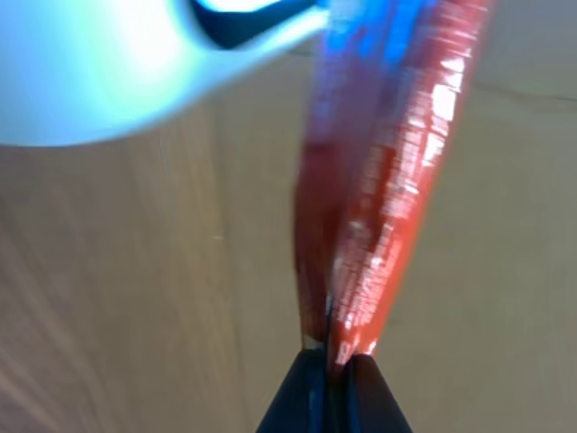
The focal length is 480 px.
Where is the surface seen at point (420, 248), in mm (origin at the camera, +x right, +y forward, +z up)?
(85, 298, -21)

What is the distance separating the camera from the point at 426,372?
0.389 meters

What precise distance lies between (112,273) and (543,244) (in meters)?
0.229

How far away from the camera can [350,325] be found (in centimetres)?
8.7

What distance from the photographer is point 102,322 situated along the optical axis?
0.188 meters

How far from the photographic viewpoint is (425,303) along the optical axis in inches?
13.08

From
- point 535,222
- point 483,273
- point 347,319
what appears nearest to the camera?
point 347,319

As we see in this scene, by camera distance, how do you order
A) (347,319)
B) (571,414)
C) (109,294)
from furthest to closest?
(571,414), (109,294), (347,319)

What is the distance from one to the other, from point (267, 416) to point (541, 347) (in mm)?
323

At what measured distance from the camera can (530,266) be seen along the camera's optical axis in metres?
0.279

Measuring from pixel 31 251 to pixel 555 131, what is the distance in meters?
0.222

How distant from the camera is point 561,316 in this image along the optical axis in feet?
0.981

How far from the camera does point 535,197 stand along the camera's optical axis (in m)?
0.246

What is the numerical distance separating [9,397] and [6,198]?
2.40 inches

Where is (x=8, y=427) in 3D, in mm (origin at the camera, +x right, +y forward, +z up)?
(-82, 153, -63)

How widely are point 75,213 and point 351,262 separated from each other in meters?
0.107

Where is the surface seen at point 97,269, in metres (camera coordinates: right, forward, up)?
(-0.067, 0.177, -0.019)

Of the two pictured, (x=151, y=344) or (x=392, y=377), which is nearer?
(x=151, y=344)

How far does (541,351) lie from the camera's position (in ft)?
1.079

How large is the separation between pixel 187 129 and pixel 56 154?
0.077 m

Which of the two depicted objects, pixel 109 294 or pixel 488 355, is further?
pixel 488 355

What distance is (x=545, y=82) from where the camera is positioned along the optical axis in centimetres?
20.4

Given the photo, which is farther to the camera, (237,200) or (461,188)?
(237,200)
